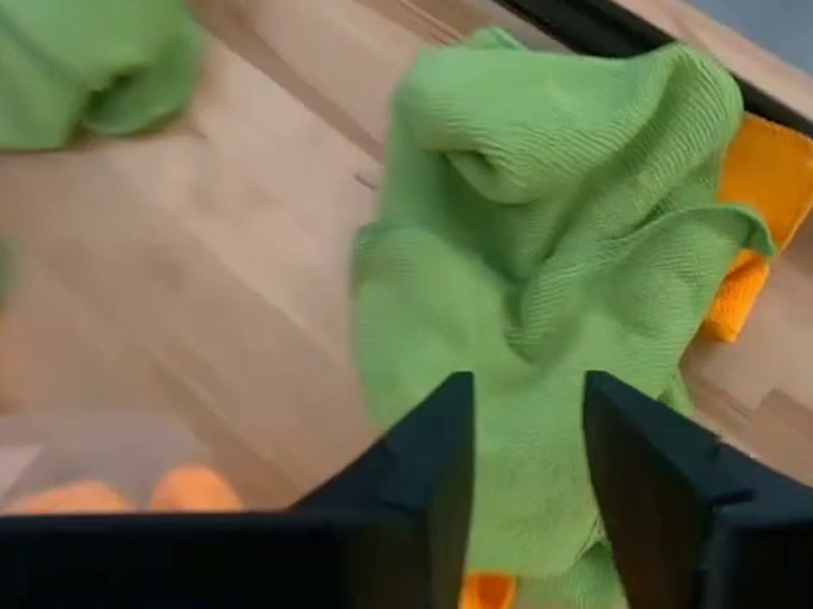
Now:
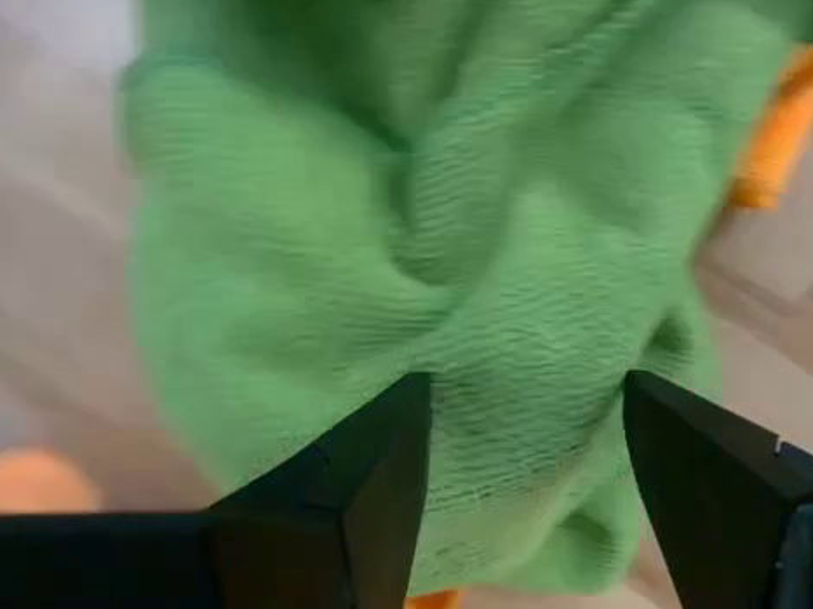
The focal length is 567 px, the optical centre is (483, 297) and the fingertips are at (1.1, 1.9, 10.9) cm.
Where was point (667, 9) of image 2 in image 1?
[671, 226]
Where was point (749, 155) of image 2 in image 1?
[719, 309]
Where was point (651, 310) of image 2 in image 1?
[654, 387]
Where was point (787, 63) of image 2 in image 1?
[736, 258]
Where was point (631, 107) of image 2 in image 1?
[649, 273]
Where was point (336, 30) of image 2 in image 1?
[491, 220]
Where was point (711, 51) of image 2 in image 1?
[693, 248]
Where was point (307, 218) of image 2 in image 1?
[466, 315]
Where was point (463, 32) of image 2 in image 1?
[563, 225]
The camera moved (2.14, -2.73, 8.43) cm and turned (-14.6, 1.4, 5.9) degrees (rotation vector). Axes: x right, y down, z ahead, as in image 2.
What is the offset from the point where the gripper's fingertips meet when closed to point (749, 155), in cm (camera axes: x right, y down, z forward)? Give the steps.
Same point in image 1: (719, 309)
Lens distortion: small
Corrected for the turn = (719, 309) rotated by (14.6, -1.4, -5.9) degrees = (703, 138)
Disparity in x = 703 − 749 = -46 px
Pixels from centre = 703 − 483 = 220 px
Depth = (focal length × move right − pixels from centre × move ahead) ÷ disparity = (567 × 2.14 − 220 × 8.43) ÷ (-46) = (1213.38 − 1854.6) ÷ (-46) = -641.22 ÷ (-46) = 13.9 cm
Right of the camera = (x − centre x) × depth ÷ focal length = (749 − 483) × 13.9 ÷ 567 = 6.5 cm
Down from the camera = (y − centre y) × depth ÷ focal length = (155 − 297) × 13.9 ÷ 567 = -3.5 cm
From the fingertips = (right, down, depth) − fingertips = (6.5, -3.5, 13.9) − (1.1, 1.9, 10.9) = (5.4, -5.4, 3.0) cm
Would closing now pinch that exact spot? no
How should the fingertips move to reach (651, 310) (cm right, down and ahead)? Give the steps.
Same point in image 1: (654, 387)
Lens distortion: small
Corrected for the turn = (654, 387) rotated by (14.6, -1.4, -5.9) degrees = (639, 225)
Disparity in y = 225 − 310 = -85 px
Pixels from centre = 225 − 297 = -72 px
Depth = (focal length × move down − pixels from centre × move ahead) ÷ disparity = (567 × (-2.73) − (-72) × 8.43) ÷ (-85) = (-1547.91 − (-606.96)) ÷ (-85) = -940.95 ÷ (-85) = 11.1 cm
Right of the camera = (x − centre x) × depth ÷ focal length = (651 − 483) × 11.1 ÷ 567 = 3.3 cm
Down from the camera = (y − centre y) × depth ÷ focal length = (310 − 297) × 11.1 ÷ 567 = 0.3 cm
From the fingertips = (right, down, depth) − fingertips = (3.3, 0.3, 11.1) − (1.1, 1.9, 10.9) = (2.2, -1.6, 0.2) cm
Would closing now pinch that exact spot? maybe
